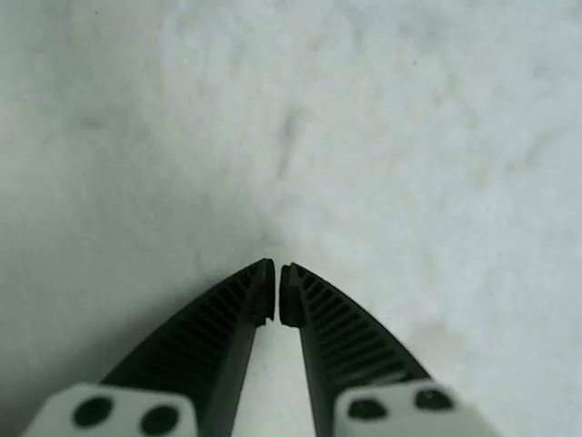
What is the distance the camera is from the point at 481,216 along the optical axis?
5.50 inches

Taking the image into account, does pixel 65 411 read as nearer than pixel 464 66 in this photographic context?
Yes

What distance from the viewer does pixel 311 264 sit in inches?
5.32

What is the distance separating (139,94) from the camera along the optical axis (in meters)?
0.13

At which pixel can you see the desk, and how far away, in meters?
(409, 136), 0.140 meters

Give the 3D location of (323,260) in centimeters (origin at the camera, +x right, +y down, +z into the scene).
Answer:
(0.7, 1.4, 13.5)

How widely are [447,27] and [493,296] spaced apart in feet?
0.31

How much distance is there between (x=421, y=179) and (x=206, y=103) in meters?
0.08

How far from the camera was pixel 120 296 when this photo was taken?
5.10 inches

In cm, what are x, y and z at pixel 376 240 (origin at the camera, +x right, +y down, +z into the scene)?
(2.5, 0.7, 13.7)

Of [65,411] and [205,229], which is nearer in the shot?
[65,411]

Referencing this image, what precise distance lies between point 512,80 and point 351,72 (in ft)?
0.19

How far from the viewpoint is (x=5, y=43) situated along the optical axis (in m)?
0.13

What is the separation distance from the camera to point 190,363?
8.7cm

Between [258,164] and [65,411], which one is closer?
[65,411]

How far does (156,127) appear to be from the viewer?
13.3cm

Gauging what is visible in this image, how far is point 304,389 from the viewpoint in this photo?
13.5 cm

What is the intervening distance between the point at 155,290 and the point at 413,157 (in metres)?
0.10
